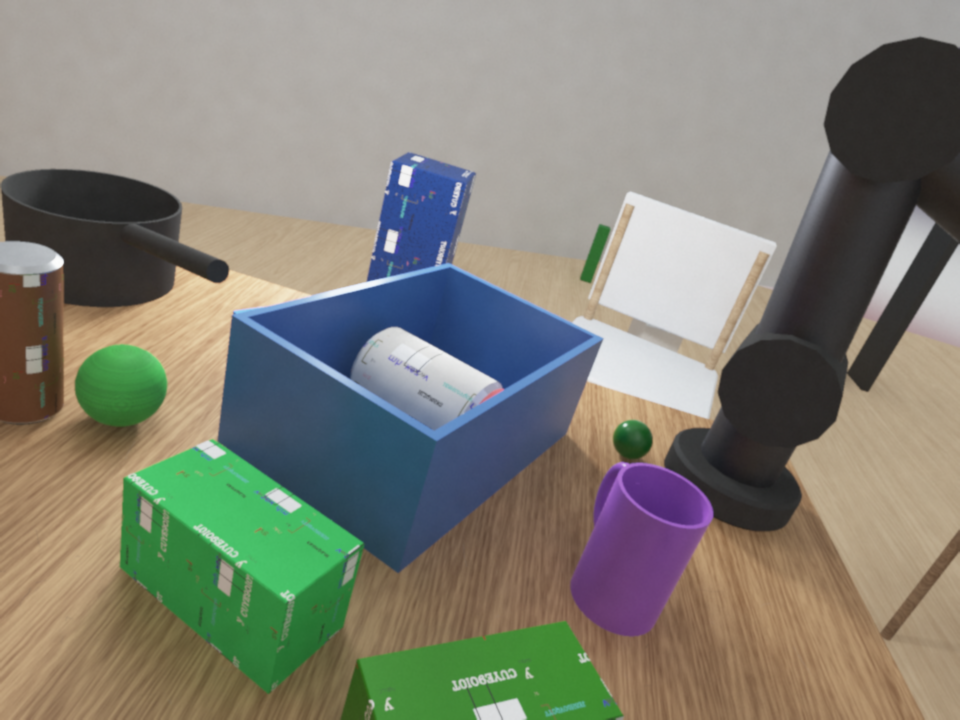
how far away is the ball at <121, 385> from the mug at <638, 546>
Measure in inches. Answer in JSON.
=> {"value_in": 16}
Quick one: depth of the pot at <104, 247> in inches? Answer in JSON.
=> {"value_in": 27}
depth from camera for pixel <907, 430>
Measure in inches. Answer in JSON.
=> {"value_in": 127}
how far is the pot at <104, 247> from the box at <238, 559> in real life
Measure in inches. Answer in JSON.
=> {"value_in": 18}
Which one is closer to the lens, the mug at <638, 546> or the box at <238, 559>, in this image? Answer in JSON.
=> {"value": "box"}
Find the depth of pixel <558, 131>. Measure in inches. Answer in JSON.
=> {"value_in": 151}
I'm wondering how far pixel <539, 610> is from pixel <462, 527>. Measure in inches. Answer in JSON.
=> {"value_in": 4}
